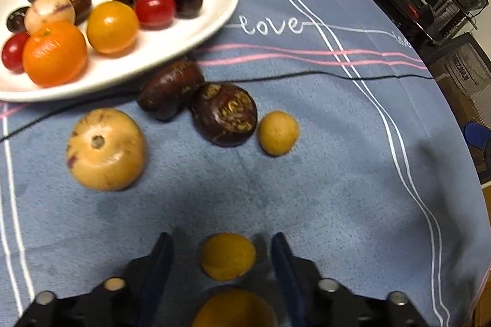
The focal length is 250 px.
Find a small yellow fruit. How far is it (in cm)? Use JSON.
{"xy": [278, 131], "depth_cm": 14.6}
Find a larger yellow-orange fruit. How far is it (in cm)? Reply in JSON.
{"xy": [54, 55], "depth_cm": 10.9}
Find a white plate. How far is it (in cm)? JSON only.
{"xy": [156, 46], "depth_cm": 16.2}
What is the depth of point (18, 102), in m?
0.13
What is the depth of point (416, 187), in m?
0.18
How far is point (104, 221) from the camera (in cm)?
12.8
